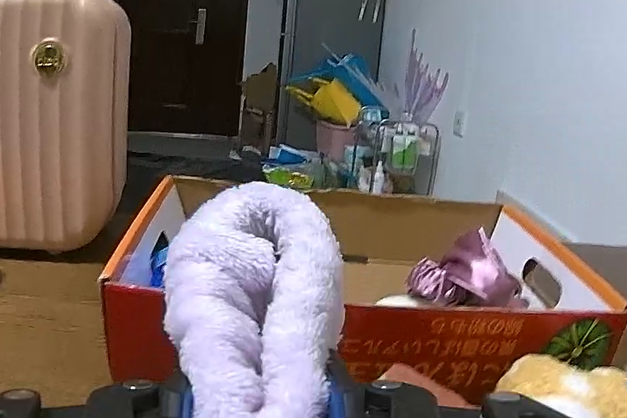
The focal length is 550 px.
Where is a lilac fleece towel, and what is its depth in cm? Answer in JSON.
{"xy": [256, 264], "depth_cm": 14.9}
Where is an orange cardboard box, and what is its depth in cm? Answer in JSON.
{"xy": [575, 318], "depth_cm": 28.7}
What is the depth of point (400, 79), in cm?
253.8
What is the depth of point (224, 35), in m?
4.493
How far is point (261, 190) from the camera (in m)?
0.175
